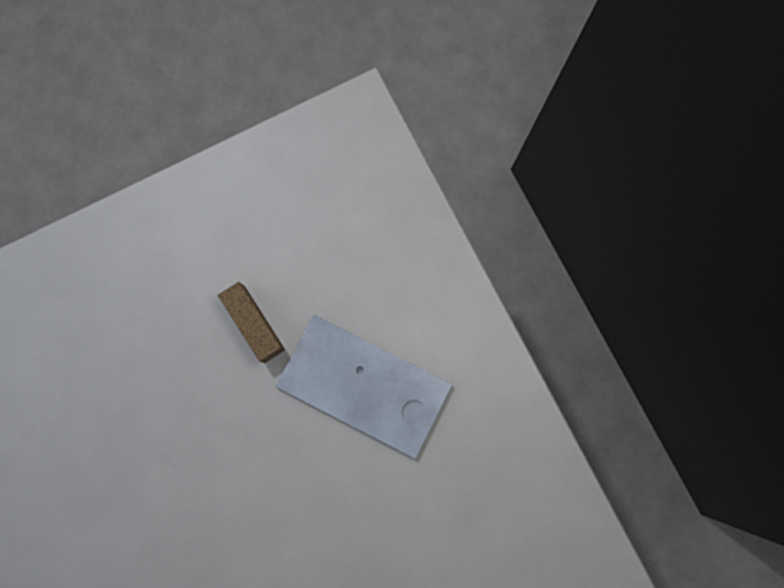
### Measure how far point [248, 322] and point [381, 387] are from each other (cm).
15.4

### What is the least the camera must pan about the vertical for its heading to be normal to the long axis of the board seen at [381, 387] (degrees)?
27

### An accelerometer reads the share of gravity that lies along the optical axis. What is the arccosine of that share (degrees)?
8

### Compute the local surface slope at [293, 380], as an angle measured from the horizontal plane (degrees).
0

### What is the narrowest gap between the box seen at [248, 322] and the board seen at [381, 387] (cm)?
1.0

